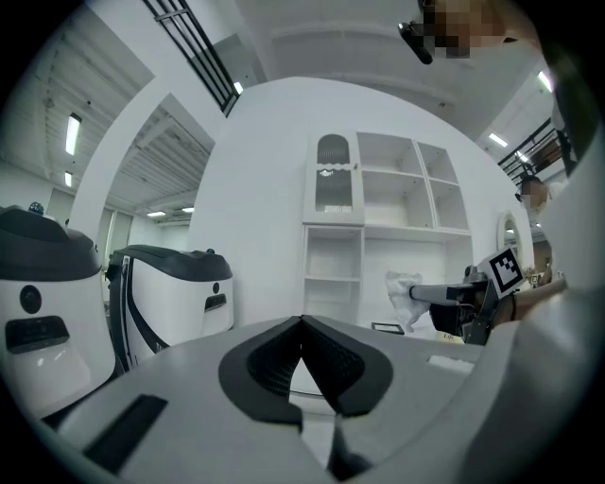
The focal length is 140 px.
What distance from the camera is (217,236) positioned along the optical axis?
3.529 feet

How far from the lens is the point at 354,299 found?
27.87 inches

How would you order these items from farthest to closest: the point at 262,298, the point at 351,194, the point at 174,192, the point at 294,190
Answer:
the point at 174,192
the point at 294,190
the point at 262,298
the point at 351,194

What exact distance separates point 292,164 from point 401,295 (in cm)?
114.1

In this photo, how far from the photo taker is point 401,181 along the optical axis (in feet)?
2.345

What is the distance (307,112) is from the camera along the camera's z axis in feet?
3.848

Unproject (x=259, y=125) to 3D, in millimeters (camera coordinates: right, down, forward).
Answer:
(-453, -1267, 1253)

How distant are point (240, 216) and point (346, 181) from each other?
2.659 ft

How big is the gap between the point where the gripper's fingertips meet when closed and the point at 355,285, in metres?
0.663

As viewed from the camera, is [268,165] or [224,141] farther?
[224,141]

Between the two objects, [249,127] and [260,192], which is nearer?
[260,192]

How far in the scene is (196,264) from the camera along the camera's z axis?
1.727 ft

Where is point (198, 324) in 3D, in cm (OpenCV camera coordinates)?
(-42.6, 34.4, 47.0)

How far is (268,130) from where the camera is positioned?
120.0 cm

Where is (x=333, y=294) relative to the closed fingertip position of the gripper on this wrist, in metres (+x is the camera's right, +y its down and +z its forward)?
(0.188, 0.270, 0.732)

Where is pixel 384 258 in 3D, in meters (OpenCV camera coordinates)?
(0.526, 0.103, 0.830)

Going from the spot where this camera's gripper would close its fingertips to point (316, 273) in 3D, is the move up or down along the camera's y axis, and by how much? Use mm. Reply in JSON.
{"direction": "down", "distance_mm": 146}

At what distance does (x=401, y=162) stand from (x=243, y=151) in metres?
1.396

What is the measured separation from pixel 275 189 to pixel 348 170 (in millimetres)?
567

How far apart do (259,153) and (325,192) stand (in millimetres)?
881

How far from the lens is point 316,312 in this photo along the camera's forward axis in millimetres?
840

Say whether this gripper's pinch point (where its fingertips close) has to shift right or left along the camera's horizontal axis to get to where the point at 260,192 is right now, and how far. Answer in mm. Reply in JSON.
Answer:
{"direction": "left", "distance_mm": 331}

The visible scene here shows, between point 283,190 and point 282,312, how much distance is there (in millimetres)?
864

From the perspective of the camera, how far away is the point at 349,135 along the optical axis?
2.423 ft

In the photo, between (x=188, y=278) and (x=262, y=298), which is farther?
(x=262, y=298)

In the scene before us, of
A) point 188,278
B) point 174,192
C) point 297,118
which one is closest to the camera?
point 188,278

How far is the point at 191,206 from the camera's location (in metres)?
3.316
